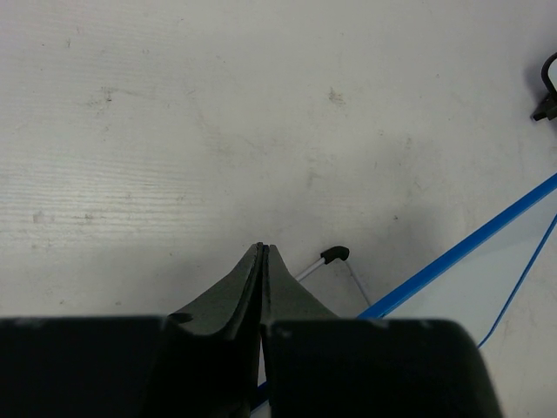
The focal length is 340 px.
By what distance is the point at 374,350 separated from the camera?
0.101ft

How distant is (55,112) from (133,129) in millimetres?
50

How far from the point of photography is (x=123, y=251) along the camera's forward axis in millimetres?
241

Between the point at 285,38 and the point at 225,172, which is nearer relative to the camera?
the point at 225,172

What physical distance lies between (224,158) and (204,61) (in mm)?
80

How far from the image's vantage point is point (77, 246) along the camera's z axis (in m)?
0.230

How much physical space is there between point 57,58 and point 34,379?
270 mm

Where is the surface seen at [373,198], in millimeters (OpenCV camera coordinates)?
(93, -14, 329)

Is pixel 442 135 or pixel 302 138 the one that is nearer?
pixel 302 138

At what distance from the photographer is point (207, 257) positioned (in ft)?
0.866

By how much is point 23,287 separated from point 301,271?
19.9cm

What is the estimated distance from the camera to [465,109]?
1.271 feet

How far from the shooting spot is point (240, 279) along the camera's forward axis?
0.330 ft

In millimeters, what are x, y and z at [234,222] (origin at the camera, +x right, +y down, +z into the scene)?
(-34, 8, 274)

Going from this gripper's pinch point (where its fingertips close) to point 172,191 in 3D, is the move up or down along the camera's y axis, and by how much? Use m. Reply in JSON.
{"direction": "up", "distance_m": 0.033}

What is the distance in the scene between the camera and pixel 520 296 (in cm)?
40.4

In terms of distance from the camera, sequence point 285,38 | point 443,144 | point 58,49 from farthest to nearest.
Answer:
1. point 443,144
2. point 285,38
3. point 58,49

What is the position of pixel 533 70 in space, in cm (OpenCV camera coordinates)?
(33.5, -18.5, 44.2)

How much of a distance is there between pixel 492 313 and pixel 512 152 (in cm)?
19.6

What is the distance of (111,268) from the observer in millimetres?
238

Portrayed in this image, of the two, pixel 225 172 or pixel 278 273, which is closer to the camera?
pixel 278 273

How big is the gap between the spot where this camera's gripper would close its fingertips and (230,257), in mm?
127

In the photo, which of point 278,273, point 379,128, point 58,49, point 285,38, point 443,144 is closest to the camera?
point 278,273

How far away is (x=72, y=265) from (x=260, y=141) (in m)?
0.167

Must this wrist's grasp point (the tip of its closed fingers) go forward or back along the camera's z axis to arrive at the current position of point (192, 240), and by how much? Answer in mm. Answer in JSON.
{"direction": "forward", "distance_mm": 111}

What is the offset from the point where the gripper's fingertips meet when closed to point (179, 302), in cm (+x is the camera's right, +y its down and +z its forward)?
(-6.7, 5.0, 10.4)

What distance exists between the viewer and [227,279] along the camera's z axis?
101mm
